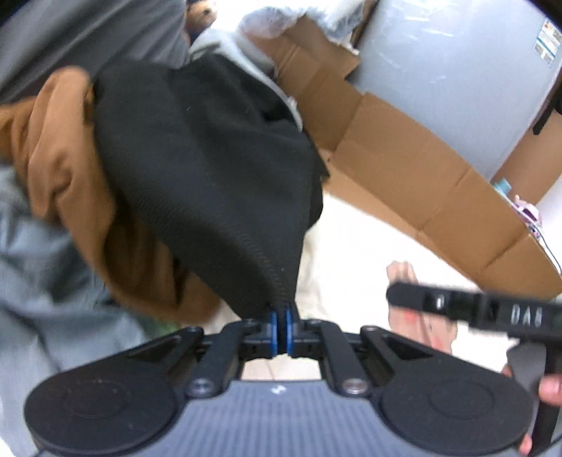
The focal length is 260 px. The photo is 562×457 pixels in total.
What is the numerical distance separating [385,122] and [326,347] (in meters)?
0.593

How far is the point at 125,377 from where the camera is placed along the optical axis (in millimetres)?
61

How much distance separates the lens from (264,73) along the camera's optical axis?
0.522m

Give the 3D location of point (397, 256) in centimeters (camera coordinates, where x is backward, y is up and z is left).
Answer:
(-48.6, -1.7, -23.7)

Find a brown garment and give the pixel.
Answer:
[60, 158]

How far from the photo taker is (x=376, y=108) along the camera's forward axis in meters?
0.512

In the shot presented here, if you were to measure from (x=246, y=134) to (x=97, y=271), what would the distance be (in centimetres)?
19.1

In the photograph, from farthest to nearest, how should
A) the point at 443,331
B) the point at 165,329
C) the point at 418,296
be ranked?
the point at 443,331
the point at 165,329
the point at 418,296

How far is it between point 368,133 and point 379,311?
41.7 cm

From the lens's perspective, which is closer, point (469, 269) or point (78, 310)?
point (78, 310)

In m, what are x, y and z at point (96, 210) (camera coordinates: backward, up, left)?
(-0.177, 0.031, 0.150)

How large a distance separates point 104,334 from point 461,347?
589 millimetres

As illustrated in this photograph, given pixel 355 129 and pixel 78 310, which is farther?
pixel 355 129

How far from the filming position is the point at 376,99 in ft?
1.637

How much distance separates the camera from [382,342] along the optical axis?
8.1cm

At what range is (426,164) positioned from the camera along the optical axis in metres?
0.522

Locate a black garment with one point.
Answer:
(197,169)

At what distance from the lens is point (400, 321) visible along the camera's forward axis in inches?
15.39

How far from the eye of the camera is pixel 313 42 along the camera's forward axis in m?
0.452
